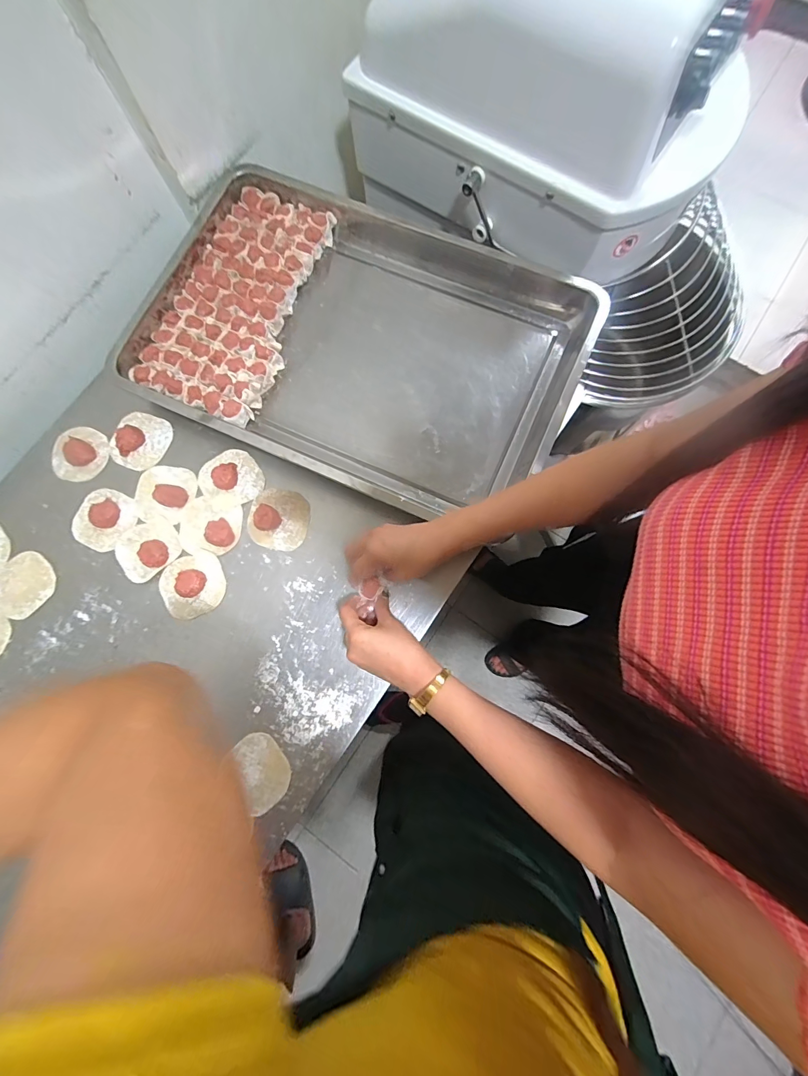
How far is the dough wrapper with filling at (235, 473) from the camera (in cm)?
54.0
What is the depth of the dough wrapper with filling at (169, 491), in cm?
53.4
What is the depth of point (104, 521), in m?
0.52
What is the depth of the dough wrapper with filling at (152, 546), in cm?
52.1
